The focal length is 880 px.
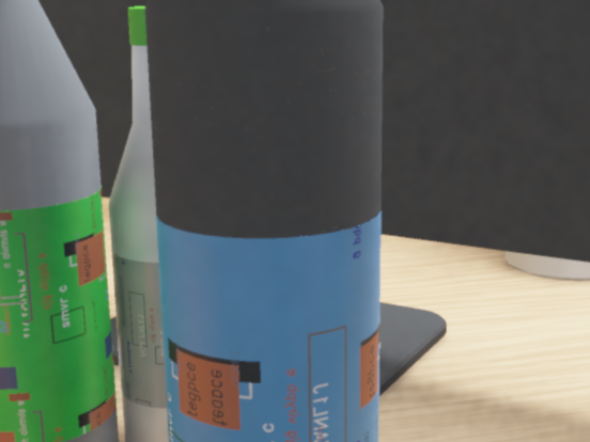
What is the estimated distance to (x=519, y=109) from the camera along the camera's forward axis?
19.35 inches

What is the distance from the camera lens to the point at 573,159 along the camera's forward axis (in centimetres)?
48.3

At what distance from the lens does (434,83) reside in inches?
20.22

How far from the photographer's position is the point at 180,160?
31.2 cm

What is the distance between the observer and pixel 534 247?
19.88 inches

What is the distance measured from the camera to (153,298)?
422 millimetres

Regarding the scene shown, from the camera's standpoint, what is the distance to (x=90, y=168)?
0.397 metres

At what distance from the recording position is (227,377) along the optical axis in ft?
1.060

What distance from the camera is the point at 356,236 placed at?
1.055 ft
